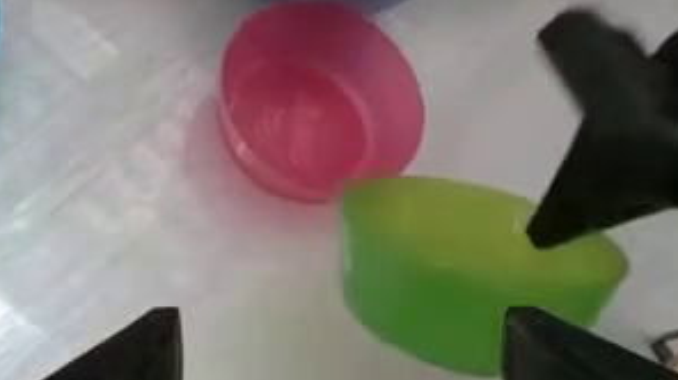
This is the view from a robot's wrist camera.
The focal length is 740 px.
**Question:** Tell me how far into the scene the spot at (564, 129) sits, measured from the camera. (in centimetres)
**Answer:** Around 55.5 centimetres.

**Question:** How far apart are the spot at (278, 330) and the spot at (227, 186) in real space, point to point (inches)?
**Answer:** Around 3.4 inches.

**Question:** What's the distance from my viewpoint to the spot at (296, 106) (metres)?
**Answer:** Around 0.457 metres.

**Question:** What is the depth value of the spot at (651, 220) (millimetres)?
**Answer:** Around 554 millimetres.

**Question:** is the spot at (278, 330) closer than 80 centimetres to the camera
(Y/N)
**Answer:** Y.

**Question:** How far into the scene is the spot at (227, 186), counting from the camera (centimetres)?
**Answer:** Around 42.1 centimetres.

